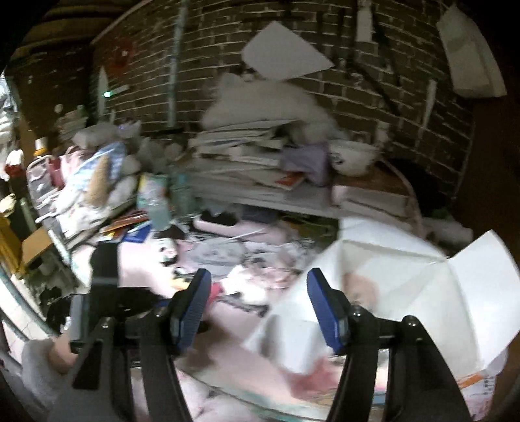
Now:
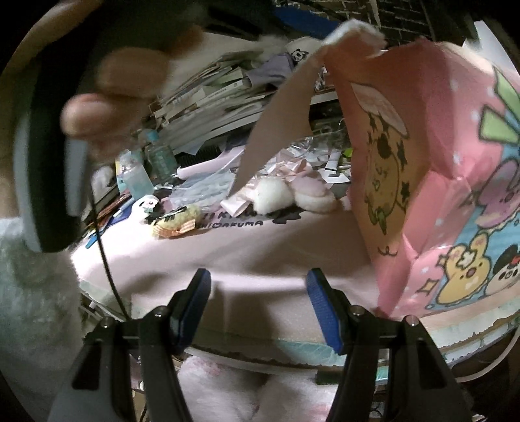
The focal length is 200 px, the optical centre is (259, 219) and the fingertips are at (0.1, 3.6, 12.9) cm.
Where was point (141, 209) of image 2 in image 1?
[161, 254]
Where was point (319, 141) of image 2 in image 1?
[317, 242]
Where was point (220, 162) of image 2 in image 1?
[234, 231]
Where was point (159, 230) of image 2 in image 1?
[176, 285]
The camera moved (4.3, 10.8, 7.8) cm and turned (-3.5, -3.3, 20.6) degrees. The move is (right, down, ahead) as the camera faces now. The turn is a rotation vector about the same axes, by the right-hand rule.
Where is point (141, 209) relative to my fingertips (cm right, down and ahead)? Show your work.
In image 1: (161, 254)
Lens distortion: too large to triangulate
Depth by eye ≈ 24.5 cm
Right of the camera ≈ -16.6 cm
Down from the camera ≈ -1.4 cm
From the fingertips = (right, down, depth) − fingertips = (-16.6, -1.4, 24.5) − (0.1, 3.6, 12.9) = (-16.7, -5.0, 11.6) cm
Is that point where the fingertips would close? no
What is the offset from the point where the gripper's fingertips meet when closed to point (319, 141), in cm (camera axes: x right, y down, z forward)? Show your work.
In image 1: (317, 242)
Lens distortion: too large to triangulate
Depth by eye ≈ 30.5 cm
Right of the camera ≈ 10.0 cm
Down from the camera ≈ -13.1 cm
From the fingertips = (right, down, depth) − fingertips = (10.0, -13.1, 30.5) − (0.1, 3.6, 12.9) = (9.9, -16.7, 17.6) cm
Is that point where the fingertips would close? no
